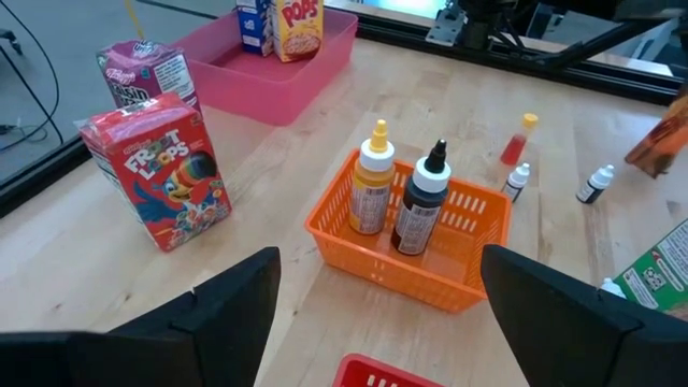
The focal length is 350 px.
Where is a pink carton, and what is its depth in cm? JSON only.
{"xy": [142, 73], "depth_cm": 30.9}
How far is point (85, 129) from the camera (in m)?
0.24
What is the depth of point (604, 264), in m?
0.33
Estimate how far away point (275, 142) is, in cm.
43.3
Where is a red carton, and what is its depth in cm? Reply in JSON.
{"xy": [161, 171], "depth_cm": 27.0}
